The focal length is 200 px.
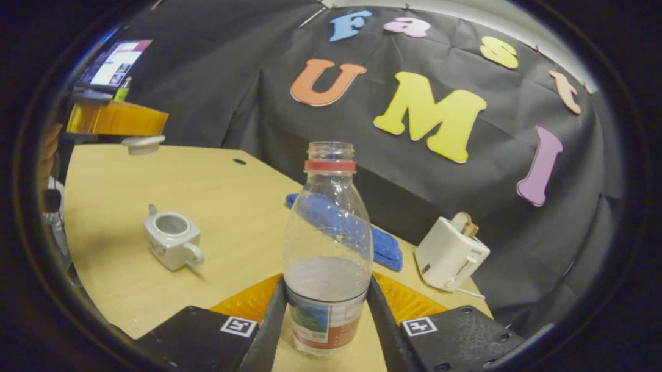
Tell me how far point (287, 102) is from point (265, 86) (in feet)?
0.793

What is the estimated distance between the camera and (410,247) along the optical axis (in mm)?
579

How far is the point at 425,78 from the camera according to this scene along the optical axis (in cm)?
54.9

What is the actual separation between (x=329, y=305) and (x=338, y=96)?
764 millimetres

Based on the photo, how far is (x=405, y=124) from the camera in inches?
23.02

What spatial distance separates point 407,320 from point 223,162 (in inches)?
29.81

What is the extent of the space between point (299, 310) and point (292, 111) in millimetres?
822

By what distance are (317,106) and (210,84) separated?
0.596 m

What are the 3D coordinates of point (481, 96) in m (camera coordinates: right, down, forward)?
(0.537, -0.365, 0.465)

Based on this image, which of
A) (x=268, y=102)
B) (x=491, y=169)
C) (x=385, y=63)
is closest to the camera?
(x=491, y=169)

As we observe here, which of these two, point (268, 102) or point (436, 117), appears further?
point (268, 102)

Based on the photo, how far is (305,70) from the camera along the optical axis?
774mm

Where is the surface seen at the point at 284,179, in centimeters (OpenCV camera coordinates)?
(-17.7, -2.8, 72.9)

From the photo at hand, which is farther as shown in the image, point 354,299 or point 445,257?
point 445,257

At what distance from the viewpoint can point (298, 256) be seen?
3.95 inches

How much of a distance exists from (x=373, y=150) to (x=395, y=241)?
336mm

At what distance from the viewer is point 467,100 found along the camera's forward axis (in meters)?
0.491

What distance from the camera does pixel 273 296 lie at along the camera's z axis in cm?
9.4

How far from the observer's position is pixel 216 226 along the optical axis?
0.300m

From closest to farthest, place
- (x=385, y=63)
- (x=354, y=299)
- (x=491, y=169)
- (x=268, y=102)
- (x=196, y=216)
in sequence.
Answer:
(x=354, y=299)
(x=196, y=216)
(x=491, y=169)
(x=385, y=63)
(x=268, y=102)

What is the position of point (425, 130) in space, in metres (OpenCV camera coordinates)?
(0.306, -0.204, 0.557)

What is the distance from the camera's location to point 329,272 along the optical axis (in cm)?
9.5
